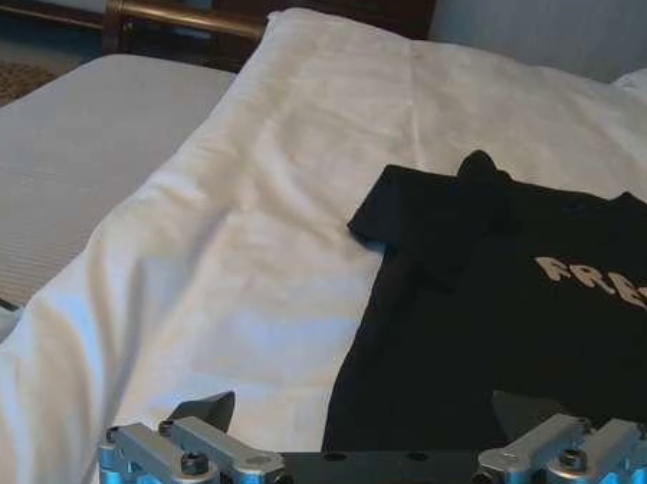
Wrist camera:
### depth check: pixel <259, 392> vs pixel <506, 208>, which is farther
Pixel <506, 208>

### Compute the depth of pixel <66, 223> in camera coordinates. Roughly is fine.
818 mm

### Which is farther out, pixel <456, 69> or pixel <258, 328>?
Pixel <456, 69>

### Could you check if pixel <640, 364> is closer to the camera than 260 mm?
No

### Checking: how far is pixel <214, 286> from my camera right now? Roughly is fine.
446 mm

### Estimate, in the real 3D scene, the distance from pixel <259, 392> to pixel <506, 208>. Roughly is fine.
380 mm

